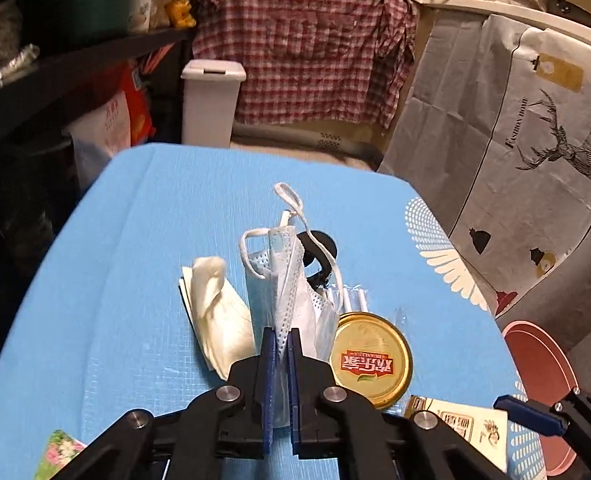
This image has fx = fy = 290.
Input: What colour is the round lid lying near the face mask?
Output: The round lid is gold with a red label in the middle.
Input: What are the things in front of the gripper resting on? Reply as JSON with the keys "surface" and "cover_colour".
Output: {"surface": "table", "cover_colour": "blue"}
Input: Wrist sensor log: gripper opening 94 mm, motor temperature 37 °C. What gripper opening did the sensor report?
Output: The sensor reported a gripper opening of 94 mm.
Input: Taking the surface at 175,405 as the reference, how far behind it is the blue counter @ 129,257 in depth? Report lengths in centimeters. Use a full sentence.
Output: The camera's distance to the blue counter @ 129,257 is greater than its distance to the surface at 175,405 by 7.4 cm.
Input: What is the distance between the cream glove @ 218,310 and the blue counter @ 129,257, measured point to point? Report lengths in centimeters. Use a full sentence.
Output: Taking depth into account, the cream glove @ 218,310 and the blue counter @ 129,257 are 10.4 cm apart.
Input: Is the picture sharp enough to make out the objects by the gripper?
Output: Yes, the objects by the gripper are reasonably clear and easy to make out.
